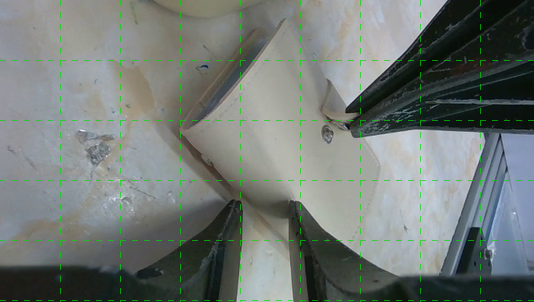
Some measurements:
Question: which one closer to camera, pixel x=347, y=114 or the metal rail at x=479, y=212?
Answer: I'd say pixel x=347, y=114.

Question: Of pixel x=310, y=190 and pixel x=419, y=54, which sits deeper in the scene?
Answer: Pixel x=310, y=190 is farther.

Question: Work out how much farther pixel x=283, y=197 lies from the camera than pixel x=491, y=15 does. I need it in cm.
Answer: About 3.6 centimetres further away.

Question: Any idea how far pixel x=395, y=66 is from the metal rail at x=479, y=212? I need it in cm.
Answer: ~38.6 centimetres

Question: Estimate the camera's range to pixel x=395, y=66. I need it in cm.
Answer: Estimated at 13.5 centimetres.

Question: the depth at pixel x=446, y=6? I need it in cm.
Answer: Depth: 12.0 centimetres.

